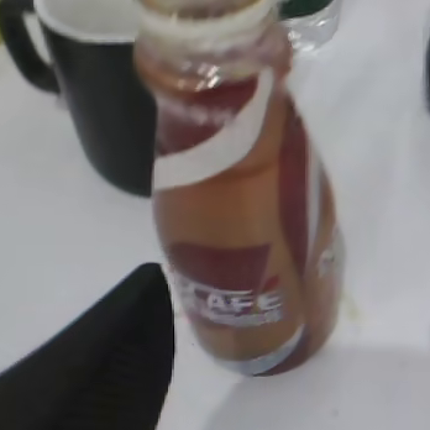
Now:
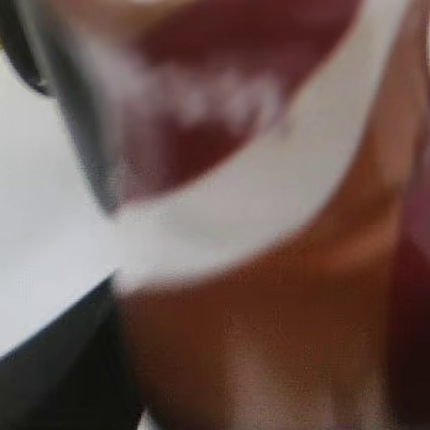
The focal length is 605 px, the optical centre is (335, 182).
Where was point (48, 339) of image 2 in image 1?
on the gripper
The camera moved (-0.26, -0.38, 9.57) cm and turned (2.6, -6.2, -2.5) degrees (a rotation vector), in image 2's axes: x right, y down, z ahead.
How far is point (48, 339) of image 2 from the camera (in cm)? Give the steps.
In image 1: it moves with the camera, so can't triangulate
Depth ≈ 9.0 cm
